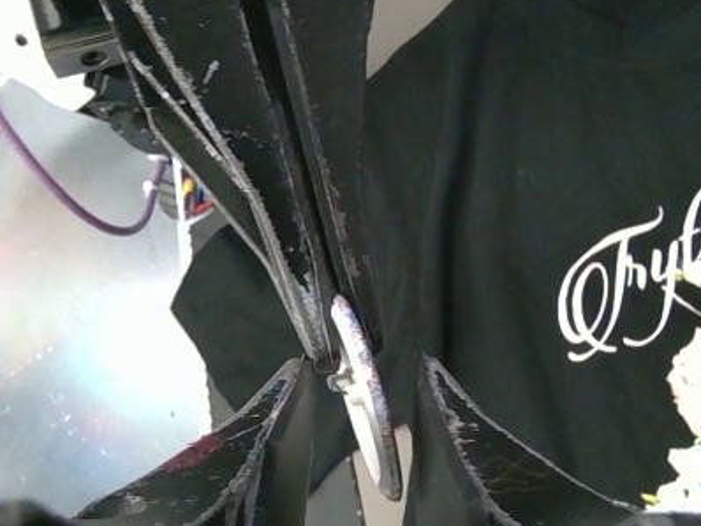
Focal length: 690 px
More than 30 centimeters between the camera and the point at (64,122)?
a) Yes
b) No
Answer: a
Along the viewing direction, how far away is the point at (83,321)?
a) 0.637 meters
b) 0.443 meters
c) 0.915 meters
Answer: a
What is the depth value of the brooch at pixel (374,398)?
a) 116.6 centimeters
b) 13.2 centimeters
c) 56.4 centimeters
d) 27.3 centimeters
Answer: b
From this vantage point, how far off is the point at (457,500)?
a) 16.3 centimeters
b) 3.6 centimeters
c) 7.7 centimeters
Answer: c
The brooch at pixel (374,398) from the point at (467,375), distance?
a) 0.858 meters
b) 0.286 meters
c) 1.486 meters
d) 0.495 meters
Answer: b
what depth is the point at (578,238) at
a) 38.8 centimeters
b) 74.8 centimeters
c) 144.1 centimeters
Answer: a
